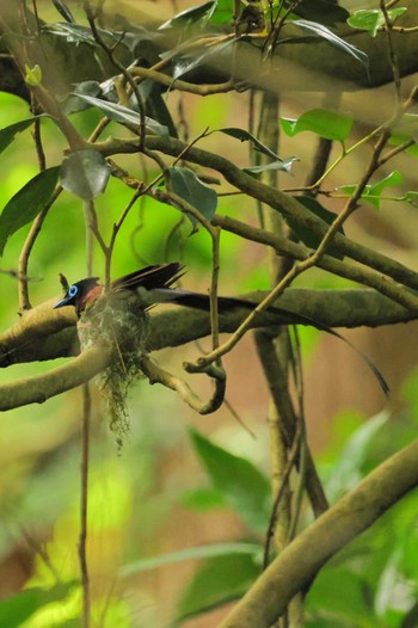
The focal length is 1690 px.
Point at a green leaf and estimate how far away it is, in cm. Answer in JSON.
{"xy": [191, 556], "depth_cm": 212.7}
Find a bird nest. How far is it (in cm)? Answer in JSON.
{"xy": [124, 345], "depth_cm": 144.8}
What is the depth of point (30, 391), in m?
1.335
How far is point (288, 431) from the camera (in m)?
2.144
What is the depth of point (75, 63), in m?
1.845
